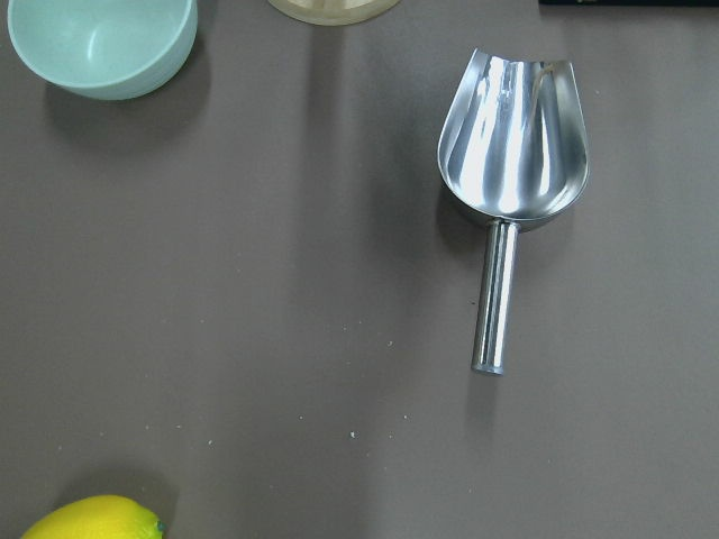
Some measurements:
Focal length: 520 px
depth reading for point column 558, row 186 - 340 mm
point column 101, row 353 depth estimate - 372 mm
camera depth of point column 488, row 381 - 351 mm
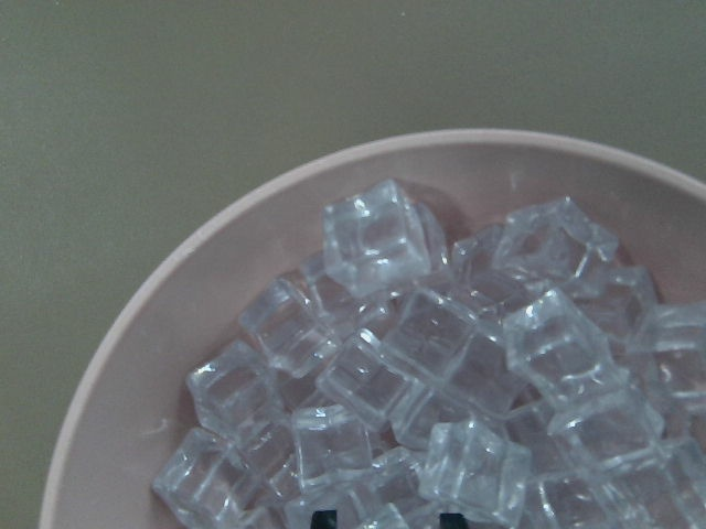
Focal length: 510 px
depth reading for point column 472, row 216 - 148 mm
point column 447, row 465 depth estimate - 153 mm
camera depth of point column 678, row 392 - 144 mm
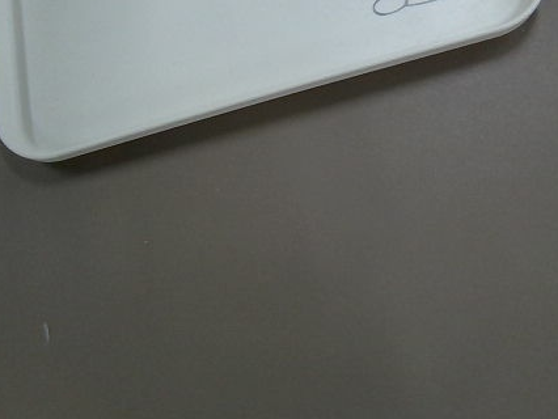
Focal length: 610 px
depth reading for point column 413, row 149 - 305 mm
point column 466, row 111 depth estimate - 306 mm
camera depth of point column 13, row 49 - 366 mm
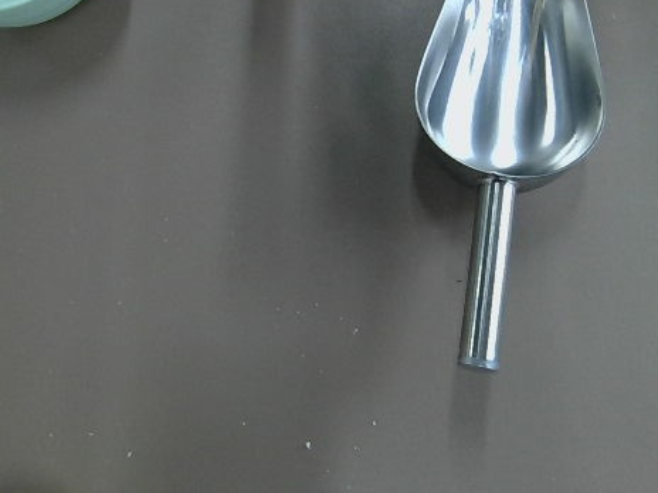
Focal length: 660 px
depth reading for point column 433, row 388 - 358 mm
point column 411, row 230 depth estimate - 373 mm
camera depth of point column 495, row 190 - 327 mm
